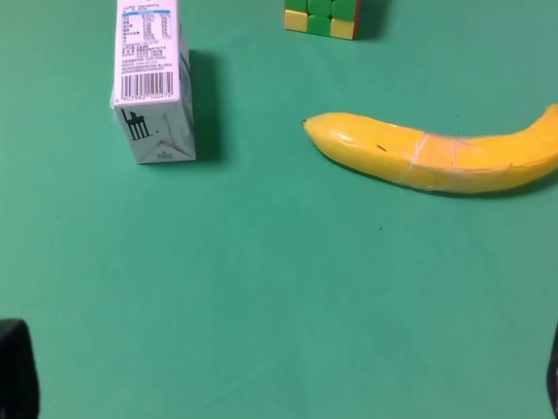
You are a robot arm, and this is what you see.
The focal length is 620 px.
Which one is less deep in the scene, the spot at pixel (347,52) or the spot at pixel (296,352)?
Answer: spot at pixel (296,352)
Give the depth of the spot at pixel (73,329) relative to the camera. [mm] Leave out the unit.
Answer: 358
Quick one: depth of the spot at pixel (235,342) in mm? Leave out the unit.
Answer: 357
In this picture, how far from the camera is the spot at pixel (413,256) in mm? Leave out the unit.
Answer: 390
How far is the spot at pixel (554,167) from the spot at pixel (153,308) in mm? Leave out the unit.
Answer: 264
